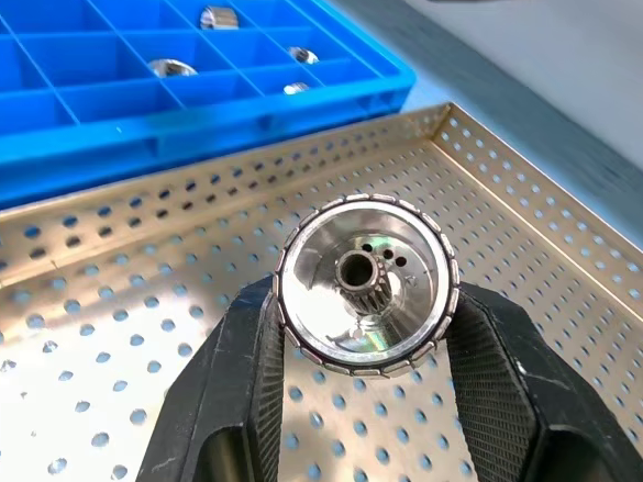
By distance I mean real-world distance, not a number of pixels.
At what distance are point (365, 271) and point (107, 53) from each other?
265mm

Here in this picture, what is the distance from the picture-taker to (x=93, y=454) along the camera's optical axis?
15.2 cm

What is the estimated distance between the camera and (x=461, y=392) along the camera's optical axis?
86 mm

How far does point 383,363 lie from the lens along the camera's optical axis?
0.080 metres

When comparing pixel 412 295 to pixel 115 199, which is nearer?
pixel 412 295

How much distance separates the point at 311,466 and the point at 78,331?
114mm

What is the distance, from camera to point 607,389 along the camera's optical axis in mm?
265

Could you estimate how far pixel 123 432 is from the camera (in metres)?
0.160

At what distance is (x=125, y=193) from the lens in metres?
0.195

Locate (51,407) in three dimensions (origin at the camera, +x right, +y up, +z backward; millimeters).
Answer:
(-101, -63, -157)

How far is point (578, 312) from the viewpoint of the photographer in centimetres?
30.8

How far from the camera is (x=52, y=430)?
0.501ft

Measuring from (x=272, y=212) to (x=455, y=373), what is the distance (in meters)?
0.193

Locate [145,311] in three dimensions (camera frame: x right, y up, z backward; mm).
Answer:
(-81, -33, -196)

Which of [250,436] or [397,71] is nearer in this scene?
[250,436]

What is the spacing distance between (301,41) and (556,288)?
0.969 feet

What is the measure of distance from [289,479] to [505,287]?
0.199 metres

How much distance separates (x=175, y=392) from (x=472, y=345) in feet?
0.172

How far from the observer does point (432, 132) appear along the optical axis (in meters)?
0.393

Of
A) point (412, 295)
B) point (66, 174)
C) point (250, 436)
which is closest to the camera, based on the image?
point (250, 436)

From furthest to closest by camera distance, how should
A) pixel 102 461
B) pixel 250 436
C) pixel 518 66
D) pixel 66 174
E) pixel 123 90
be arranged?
pixel 518 66 > pixel 123 90 > pixel 66 174 > pixel 102 461 > pixel 250 436

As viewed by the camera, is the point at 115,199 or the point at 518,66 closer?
the point at 115,199

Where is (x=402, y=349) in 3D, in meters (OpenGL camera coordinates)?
(0.015, -0.020, -0.081)
